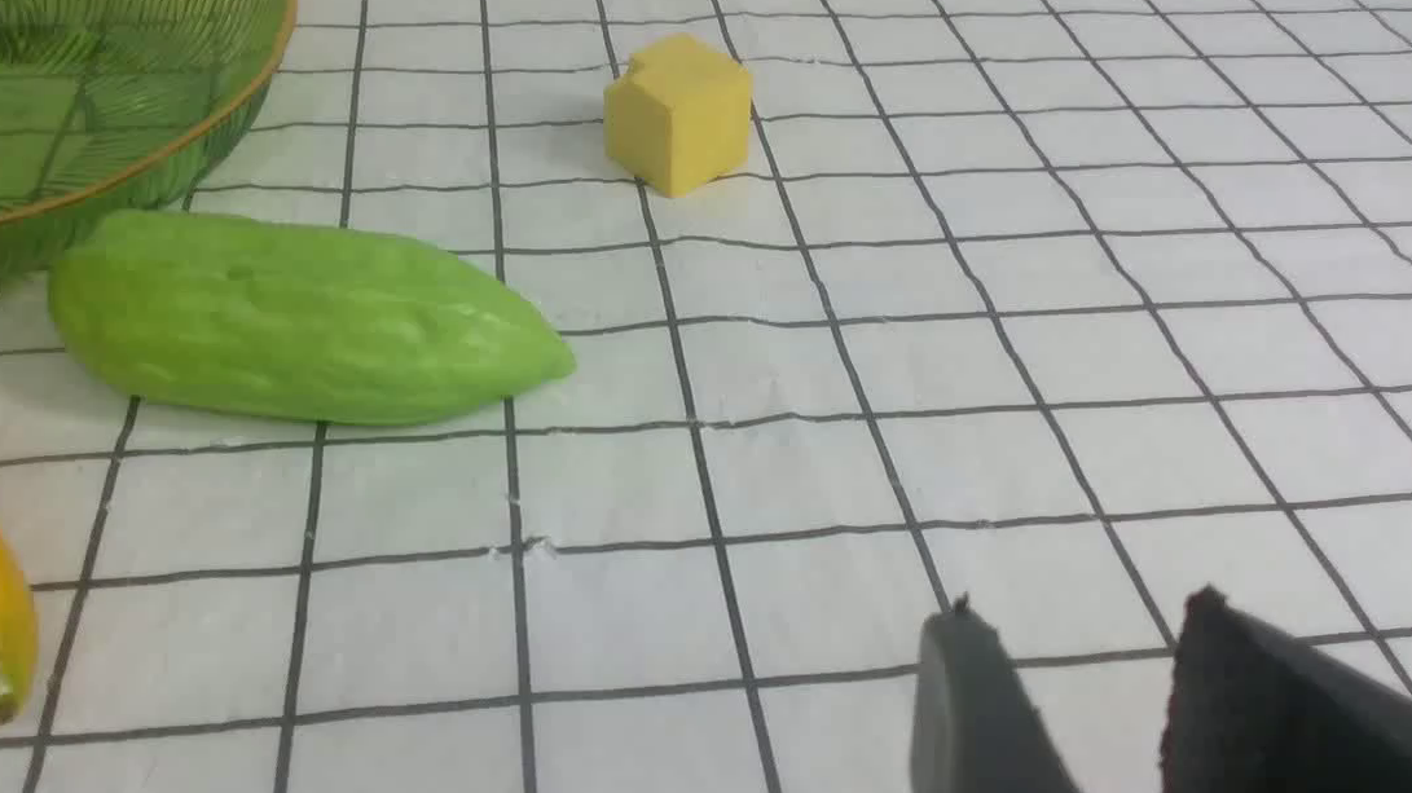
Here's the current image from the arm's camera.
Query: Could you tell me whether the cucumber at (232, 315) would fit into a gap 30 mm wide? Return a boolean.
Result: false
